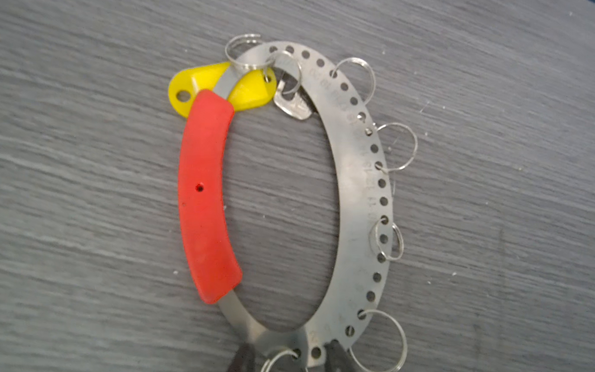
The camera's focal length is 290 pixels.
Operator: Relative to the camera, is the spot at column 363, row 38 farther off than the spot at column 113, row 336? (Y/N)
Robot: Y
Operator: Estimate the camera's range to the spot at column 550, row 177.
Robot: roughly 0.174m
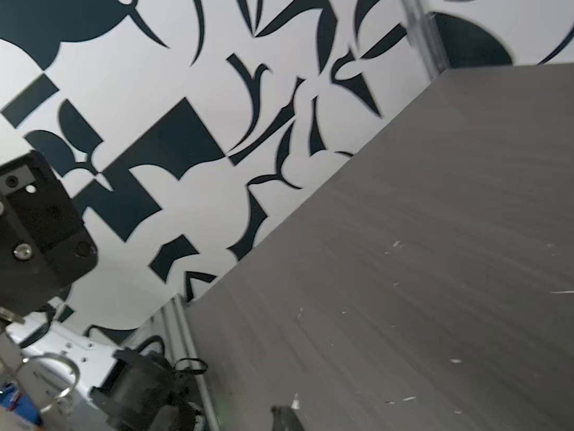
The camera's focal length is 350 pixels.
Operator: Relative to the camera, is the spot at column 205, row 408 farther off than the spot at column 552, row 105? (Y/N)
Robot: N
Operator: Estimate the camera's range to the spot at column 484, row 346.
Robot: roughly 0.378m
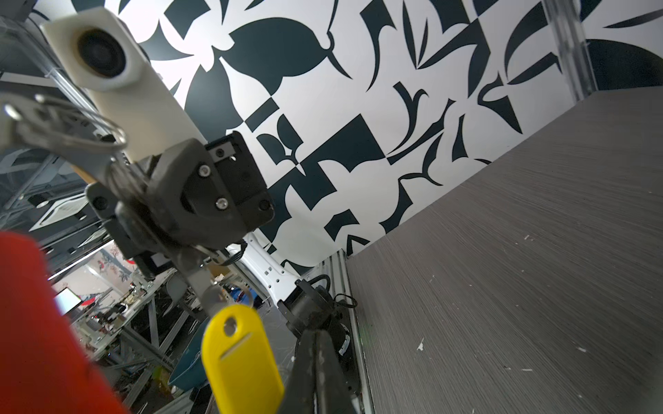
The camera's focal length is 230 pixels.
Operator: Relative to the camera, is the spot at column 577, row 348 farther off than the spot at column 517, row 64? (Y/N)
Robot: N
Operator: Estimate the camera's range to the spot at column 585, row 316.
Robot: roughly 0.272m
